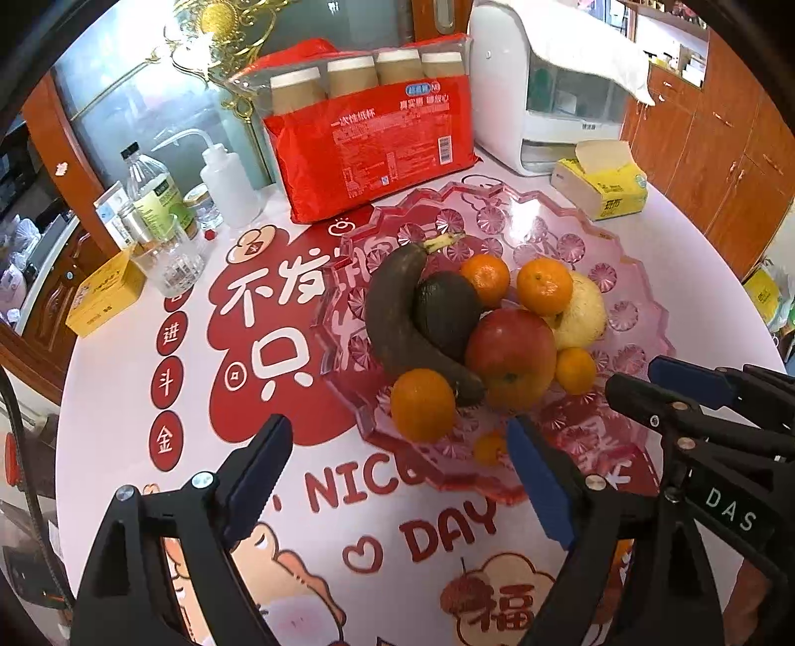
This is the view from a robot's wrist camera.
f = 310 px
[request] Keeping the small orange @ (545, 285) visible while masking the bottle @ (224, 176), from which side of the image should a card slide in: right or left?
[reply] left
[request] Does moving the bottle @ (224, 176) to the image centre require increasing its x-coordinate?
[reply] yes
[request] If the column index for the small orange @ (545, 285) were accidentally copied from the large orange @ (423, 398), would it be too small or too large, with columns numbered left to right?
[reply] too small
[request] First claim: the bottle @ (224, 176) is nearer the camera than the large orange @ (423, 398). Second claim: the large orange @ (423, 398) is nearer the camera than the bottle @ (224, 176). Which is true, the first claim or the second claim?
[reply] the second claim
